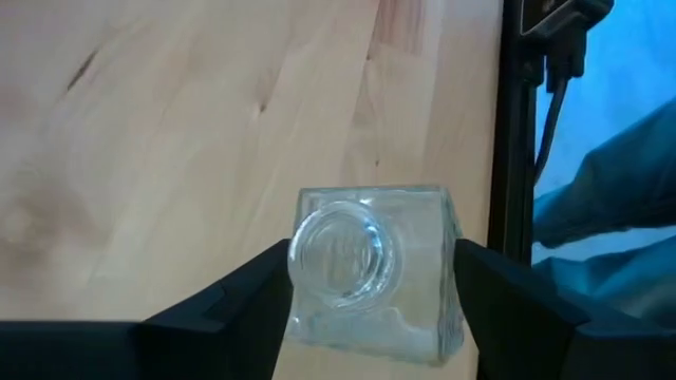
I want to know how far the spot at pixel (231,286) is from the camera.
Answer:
Somewhere near 71 millimeters.
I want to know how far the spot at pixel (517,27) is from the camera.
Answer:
Somewhere near 239 millimeters.
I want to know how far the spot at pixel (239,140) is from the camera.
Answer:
Somewhere near 175 millimeters.
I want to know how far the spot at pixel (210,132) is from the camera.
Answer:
Somewhere near 172 millimeters.
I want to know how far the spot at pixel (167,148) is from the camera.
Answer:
Somewhere near 165 millimeters.
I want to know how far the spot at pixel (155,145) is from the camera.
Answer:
Somewhere near 164 millimeters.
